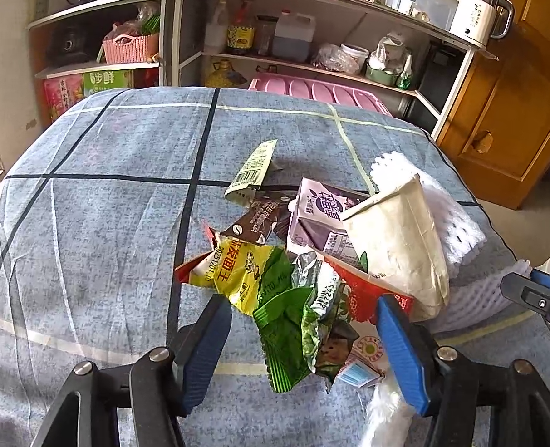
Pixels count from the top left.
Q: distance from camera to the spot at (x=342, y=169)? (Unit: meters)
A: Around 0.282 m
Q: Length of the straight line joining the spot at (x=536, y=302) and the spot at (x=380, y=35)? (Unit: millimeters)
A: Around 1332 mm
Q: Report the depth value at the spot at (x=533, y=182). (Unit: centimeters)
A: Around 108.4 cm
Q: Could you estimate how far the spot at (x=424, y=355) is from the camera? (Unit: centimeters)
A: Around 6.9 cm
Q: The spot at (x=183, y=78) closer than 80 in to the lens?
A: Yes
